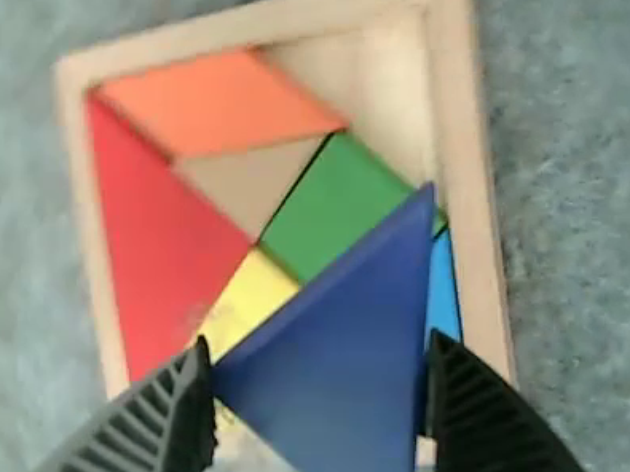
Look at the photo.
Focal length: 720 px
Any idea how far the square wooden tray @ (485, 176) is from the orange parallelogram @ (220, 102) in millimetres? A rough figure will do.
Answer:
71 millimetres
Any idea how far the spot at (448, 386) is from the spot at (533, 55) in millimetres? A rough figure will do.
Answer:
93 millimetres
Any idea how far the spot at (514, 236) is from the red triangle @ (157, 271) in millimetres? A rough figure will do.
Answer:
99 millimetres
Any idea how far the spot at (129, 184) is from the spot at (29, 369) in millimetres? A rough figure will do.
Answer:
81 millimetres
